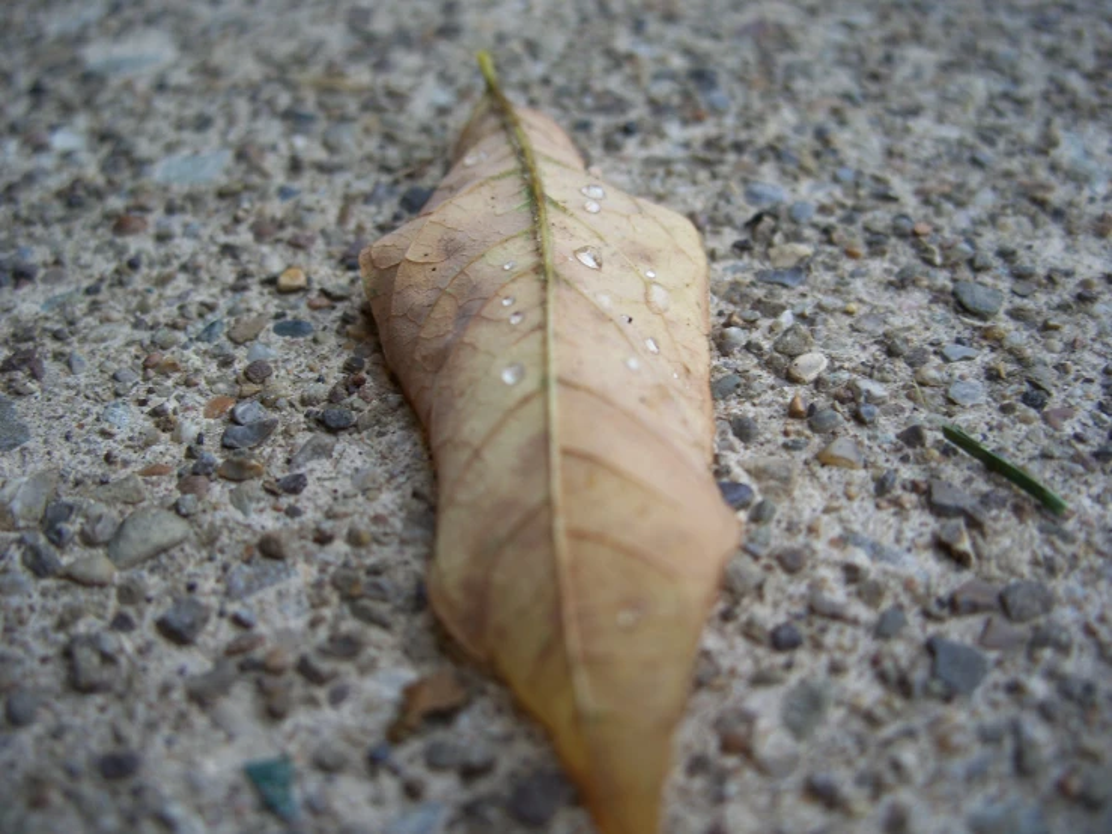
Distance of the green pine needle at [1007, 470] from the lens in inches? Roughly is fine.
8 in
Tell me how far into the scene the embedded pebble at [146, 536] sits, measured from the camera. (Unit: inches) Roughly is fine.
8 in
